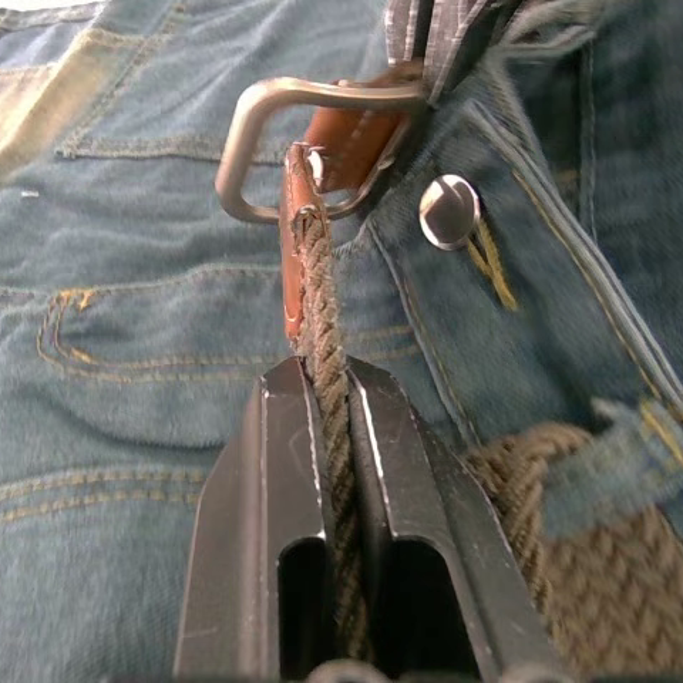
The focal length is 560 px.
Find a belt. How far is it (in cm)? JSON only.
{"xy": [320, 306], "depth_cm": 8.5}
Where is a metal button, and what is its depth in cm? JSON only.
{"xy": [448, 209], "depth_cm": 12.8}
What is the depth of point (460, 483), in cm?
6.6
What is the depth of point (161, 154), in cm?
24.3
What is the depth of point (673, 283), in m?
0.116
